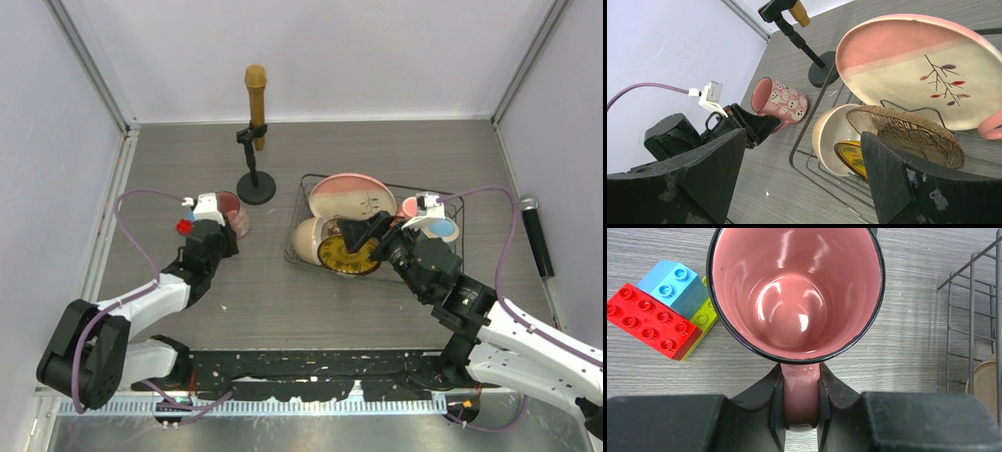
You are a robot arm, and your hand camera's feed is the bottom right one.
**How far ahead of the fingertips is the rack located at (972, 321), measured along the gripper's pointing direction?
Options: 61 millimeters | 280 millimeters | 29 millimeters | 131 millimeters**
61 millimeters

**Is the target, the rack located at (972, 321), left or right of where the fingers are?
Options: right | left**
right

